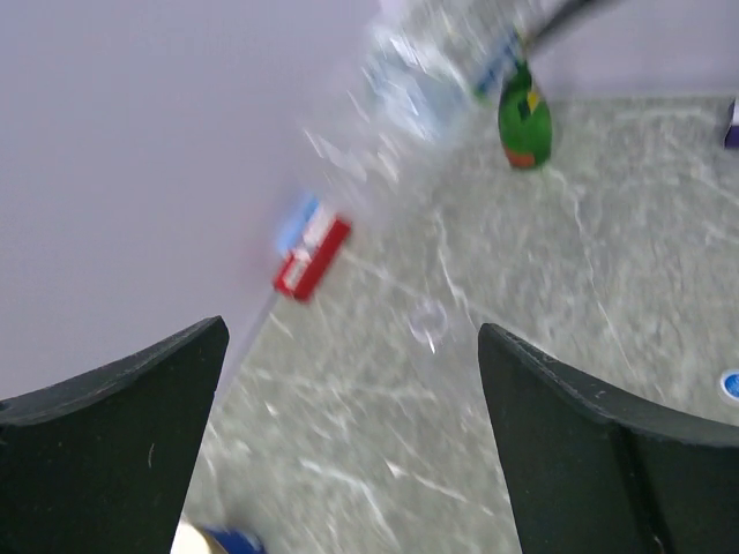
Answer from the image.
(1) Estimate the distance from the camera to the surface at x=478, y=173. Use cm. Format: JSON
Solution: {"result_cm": 68.7}
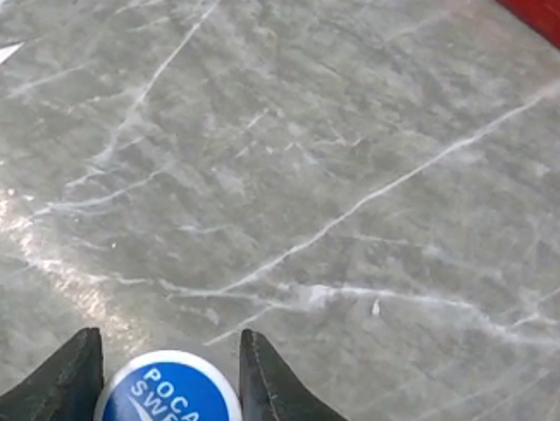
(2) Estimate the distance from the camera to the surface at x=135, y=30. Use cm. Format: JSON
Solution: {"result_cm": 41.0}
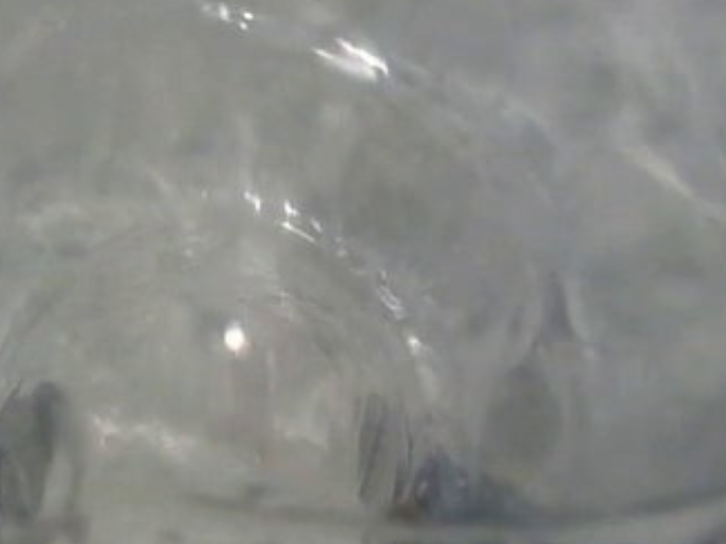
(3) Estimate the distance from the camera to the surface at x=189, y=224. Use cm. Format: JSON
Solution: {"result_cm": 35.2}
